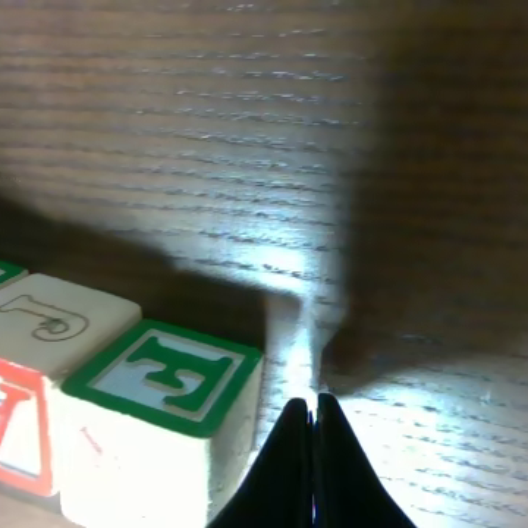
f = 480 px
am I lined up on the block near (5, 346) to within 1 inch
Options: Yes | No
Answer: No
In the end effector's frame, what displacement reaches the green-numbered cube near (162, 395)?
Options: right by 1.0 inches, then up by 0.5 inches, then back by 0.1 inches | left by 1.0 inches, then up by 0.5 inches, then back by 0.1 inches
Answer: left by 1.0 inches, then up by 0.5 inches, then back by 0.1 inches
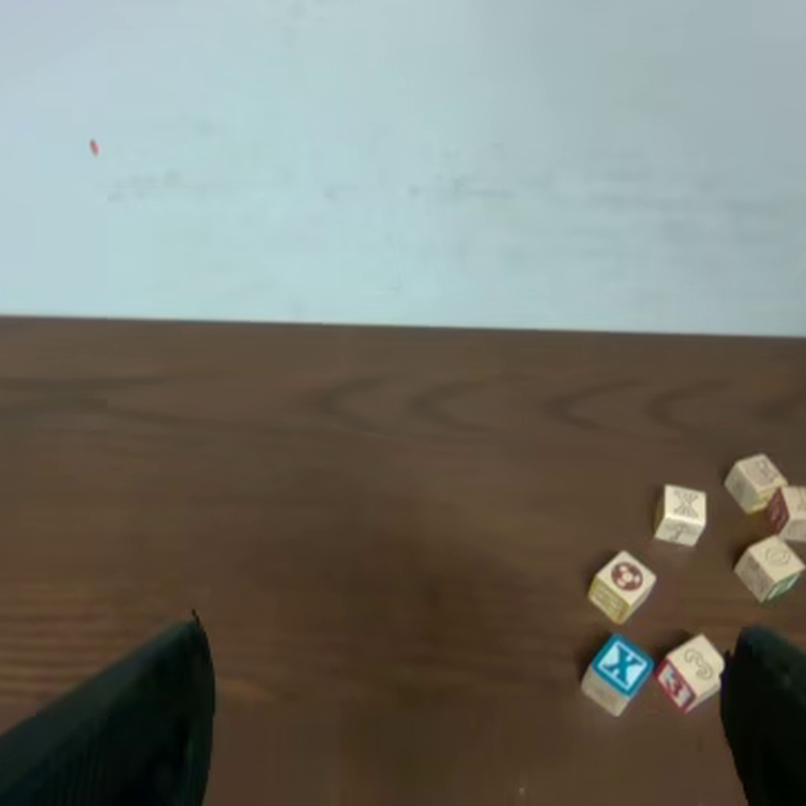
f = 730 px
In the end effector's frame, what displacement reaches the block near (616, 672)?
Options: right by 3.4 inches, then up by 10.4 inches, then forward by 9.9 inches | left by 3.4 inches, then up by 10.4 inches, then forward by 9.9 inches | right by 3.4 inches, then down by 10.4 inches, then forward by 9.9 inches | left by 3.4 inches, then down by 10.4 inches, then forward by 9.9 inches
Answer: right by 3.4 inches, then down by 10.4 inches, then forward by 9.9 inches
